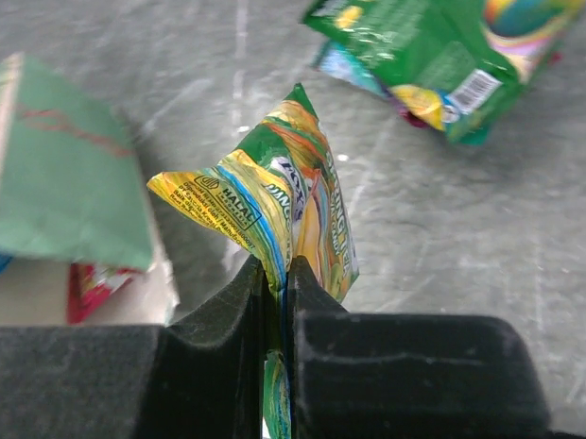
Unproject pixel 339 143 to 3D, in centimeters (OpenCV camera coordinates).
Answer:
(4.5, -7.4, 35.9)

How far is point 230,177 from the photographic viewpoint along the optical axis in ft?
0.416

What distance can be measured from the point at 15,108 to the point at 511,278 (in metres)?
0.426

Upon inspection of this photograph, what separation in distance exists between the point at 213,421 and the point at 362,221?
0.988 feet

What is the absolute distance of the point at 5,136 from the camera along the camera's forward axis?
0.872 ft

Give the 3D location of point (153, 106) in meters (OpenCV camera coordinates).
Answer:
(-0.162, -0.132, 0.431)

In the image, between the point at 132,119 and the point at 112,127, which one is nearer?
the point at 112,127

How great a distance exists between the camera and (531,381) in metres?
0.030

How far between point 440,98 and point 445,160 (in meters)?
0.094

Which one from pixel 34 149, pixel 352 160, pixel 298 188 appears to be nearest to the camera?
pixel 298 188

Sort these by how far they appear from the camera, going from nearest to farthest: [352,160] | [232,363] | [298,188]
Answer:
[232,363], [298,188], [352,160]

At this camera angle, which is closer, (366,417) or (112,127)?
(366,417)

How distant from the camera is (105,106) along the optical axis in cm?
40.0

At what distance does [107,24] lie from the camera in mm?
457

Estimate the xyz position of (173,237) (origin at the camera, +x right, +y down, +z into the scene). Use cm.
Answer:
(-13.4, 2.0, 41.7)

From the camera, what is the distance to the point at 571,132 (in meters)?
0.298

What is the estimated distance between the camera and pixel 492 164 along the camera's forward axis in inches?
12.42

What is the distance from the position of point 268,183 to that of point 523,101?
0.916 feet

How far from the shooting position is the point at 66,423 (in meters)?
0.029

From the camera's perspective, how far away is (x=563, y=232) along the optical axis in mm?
297

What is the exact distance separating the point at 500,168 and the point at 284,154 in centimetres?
24.2

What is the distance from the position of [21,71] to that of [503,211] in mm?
438

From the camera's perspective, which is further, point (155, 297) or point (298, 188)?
point (155, 297)
